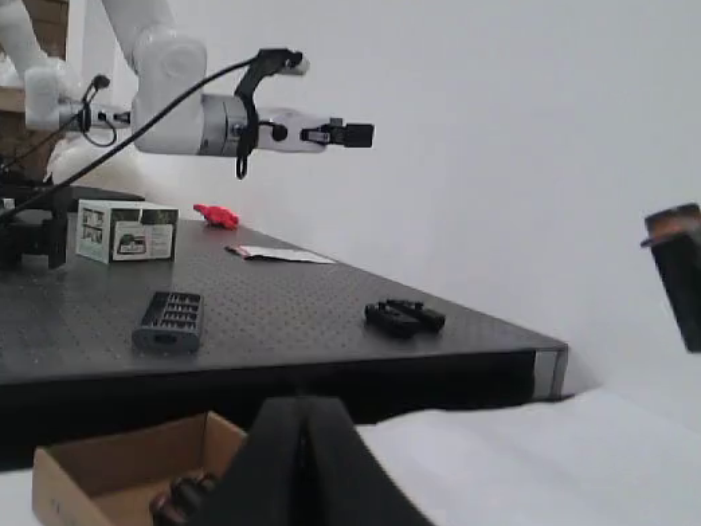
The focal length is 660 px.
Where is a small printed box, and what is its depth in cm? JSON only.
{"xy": [117, 231], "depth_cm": 107.2}
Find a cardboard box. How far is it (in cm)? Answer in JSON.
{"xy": [97, 486], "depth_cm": 49.1}
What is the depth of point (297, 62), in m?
0.75
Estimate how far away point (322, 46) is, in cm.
140.8
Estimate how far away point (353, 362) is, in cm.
72.9
